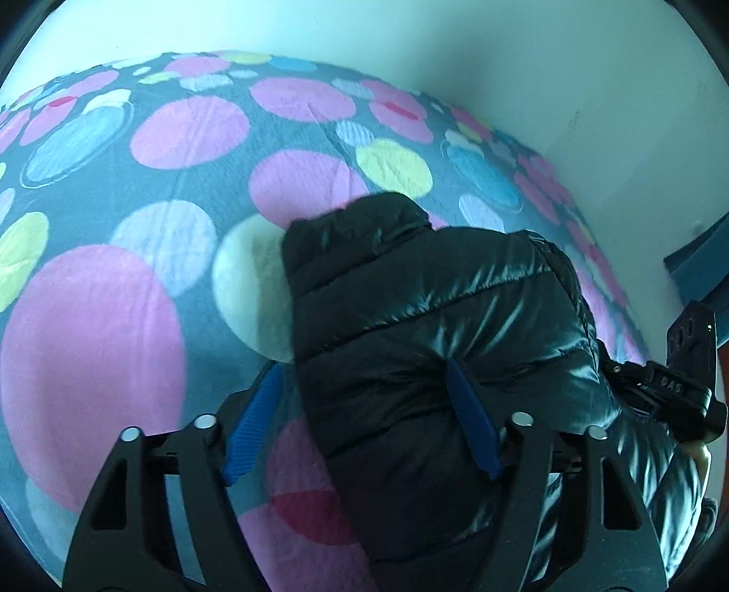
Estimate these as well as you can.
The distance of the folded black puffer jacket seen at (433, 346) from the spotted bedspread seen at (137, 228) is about 8.3 inches.
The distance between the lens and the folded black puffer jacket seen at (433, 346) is 4.7 inches.
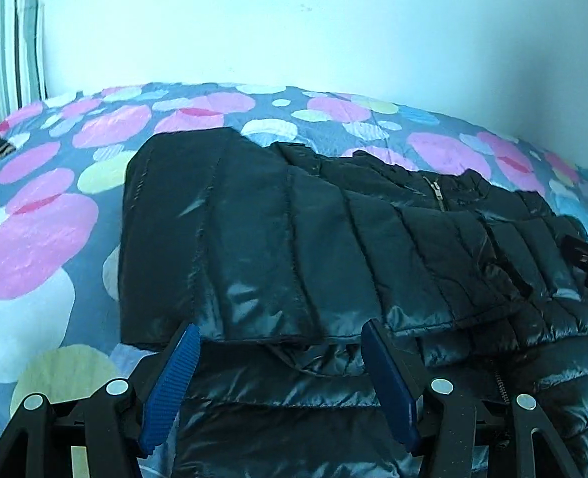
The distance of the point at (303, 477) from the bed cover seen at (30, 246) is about 12.8 inches.
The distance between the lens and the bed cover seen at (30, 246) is 9.3 inches.
